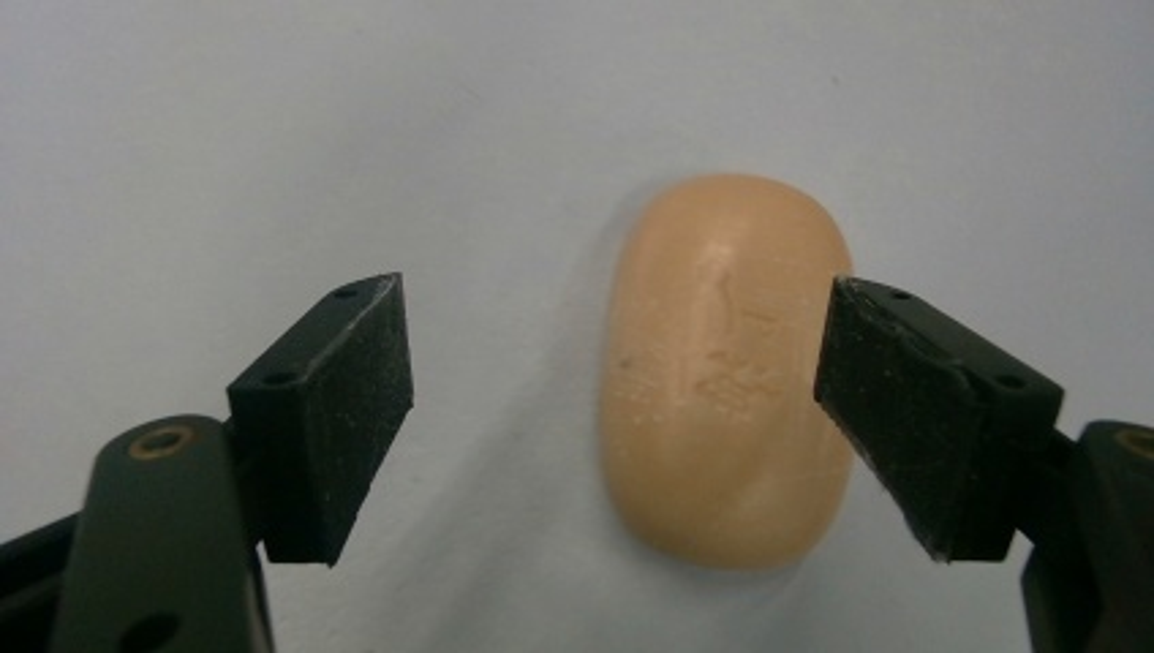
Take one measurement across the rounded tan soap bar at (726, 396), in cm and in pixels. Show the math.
Physical size ≈ 9.4 cm
Opposite edges: (726, 175), (726, 567)
Size in pixels = 567 − 175 = 392 px
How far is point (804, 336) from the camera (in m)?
0.13
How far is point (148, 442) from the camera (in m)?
0.07
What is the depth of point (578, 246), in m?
0.17
